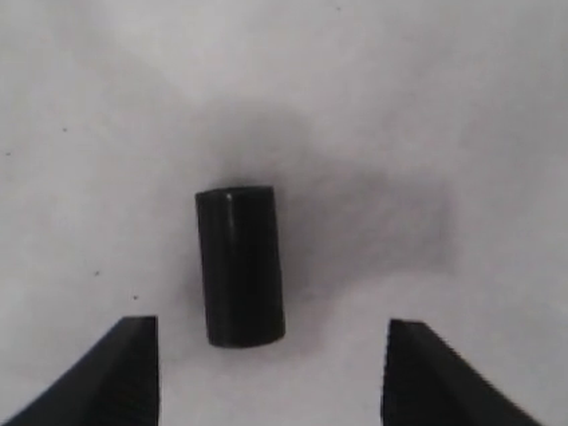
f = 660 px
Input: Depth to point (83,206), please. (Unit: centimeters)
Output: 15
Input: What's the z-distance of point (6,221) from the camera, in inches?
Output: 6
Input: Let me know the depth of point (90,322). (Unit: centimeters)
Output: 15
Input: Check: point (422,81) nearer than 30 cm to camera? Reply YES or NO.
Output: YES
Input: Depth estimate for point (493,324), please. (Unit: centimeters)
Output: 16
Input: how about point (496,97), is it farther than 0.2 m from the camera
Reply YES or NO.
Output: NO
